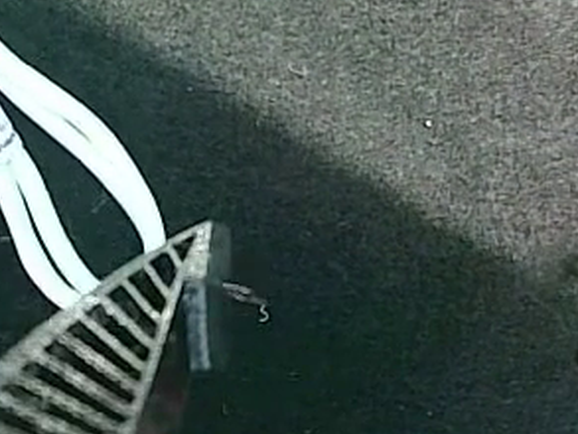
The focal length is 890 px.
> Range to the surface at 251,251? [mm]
About 239 millimeters.
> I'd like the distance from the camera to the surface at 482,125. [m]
About 0.222 meters from the camera.
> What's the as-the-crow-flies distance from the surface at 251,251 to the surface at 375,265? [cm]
~3.3 centimeters
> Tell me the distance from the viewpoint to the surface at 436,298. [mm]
246 millimeters or so.
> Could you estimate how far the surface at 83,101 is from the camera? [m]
0.218 meters, roughly.
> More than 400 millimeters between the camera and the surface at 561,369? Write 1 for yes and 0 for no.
0
